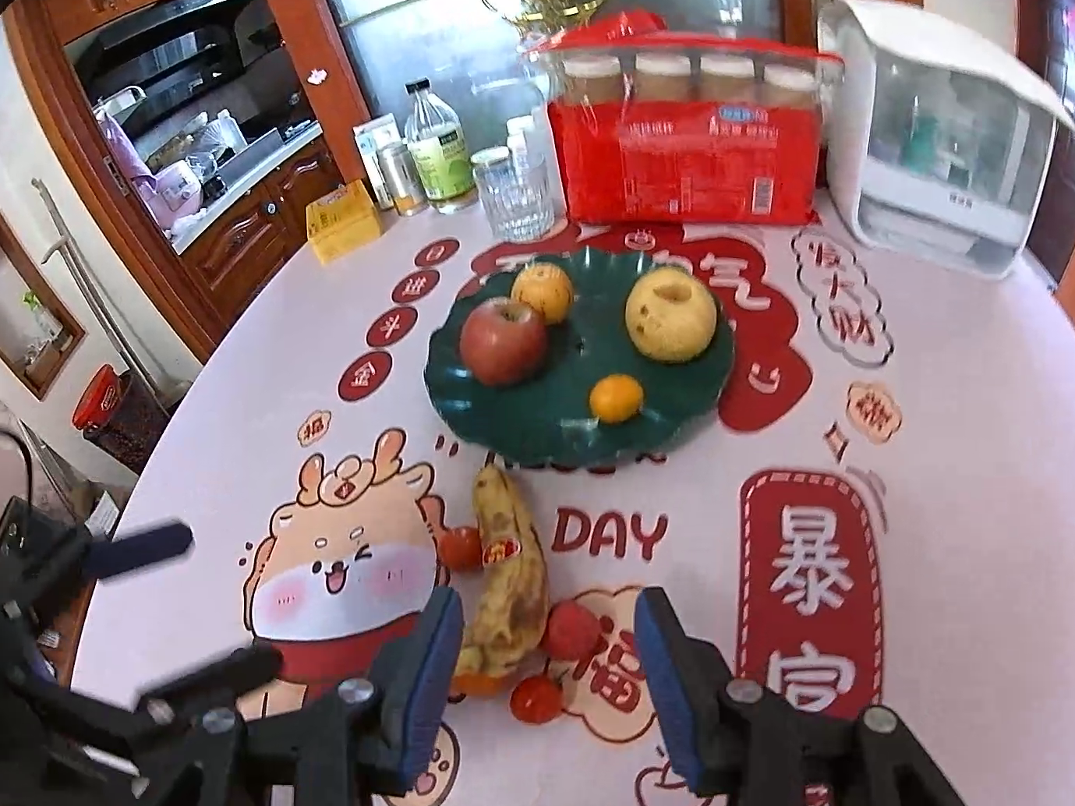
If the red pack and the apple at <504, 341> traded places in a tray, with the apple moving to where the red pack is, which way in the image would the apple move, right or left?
right
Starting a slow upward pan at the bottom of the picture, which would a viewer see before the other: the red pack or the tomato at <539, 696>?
the tomato
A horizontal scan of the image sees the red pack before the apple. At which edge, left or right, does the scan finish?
left
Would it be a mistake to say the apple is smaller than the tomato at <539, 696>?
yes
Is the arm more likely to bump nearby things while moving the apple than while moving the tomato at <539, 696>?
yes
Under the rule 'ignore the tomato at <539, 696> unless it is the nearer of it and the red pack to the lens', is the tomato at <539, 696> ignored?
no
